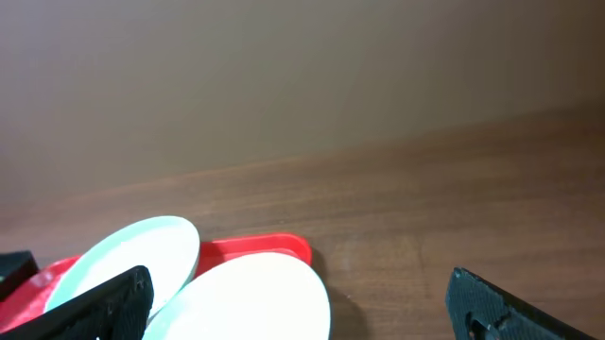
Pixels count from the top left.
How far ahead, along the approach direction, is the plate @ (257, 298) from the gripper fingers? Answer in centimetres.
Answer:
15.3
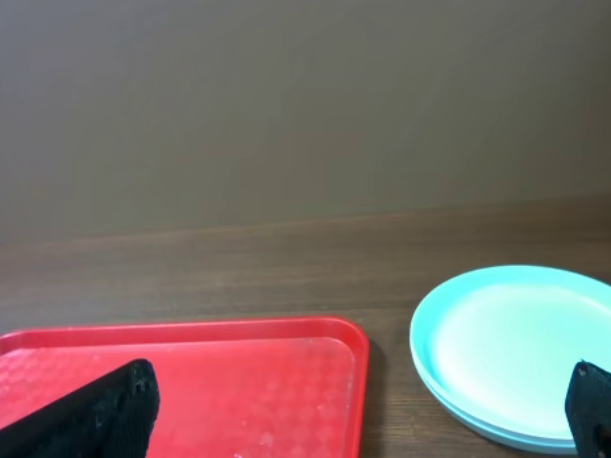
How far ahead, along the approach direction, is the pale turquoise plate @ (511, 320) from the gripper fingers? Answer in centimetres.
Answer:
22.6
